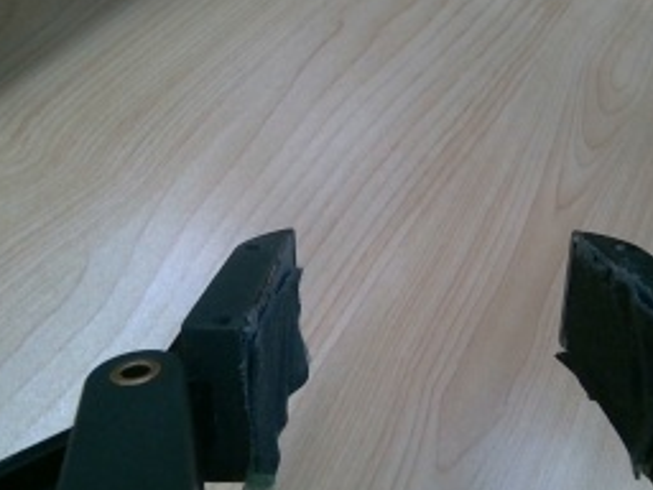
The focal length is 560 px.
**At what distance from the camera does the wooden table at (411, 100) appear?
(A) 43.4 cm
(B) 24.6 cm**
(B)

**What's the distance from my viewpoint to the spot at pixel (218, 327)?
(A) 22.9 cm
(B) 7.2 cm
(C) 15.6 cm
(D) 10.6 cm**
(B)

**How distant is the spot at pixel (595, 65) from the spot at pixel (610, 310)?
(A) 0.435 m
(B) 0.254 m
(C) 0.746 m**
(B)

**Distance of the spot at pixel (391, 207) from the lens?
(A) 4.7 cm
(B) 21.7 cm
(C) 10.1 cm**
(B)

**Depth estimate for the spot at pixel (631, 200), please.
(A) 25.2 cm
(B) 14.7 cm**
(A)

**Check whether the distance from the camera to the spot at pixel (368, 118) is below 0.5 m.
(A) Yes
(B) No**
(A)

